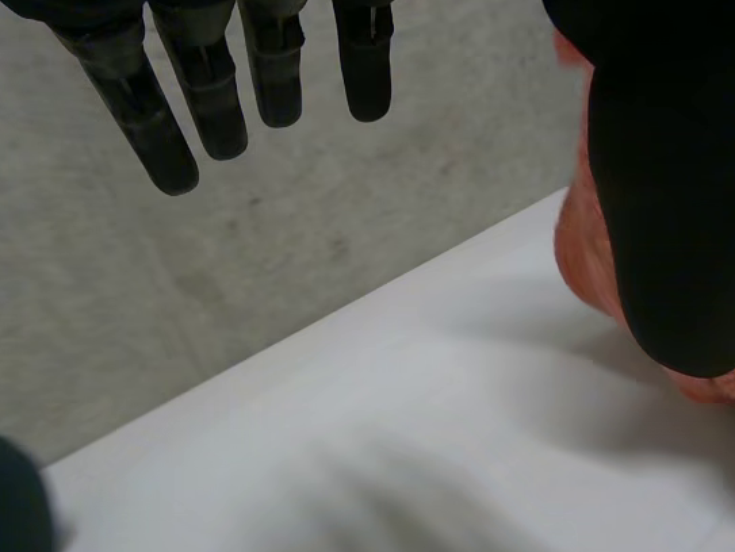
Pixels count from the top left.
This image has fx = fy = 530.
Point (581, 522) is at a depth of 0.189 metres.
In camera coordinates, point (502, 364) has a depth of 0.324 metres.
Depth-wise, of point (33, 85) and point (718, 498), the nearer is point (718, 498).
Between point (238, 260) and point (509, 368), the object deeper in the scene is point (238, 260).
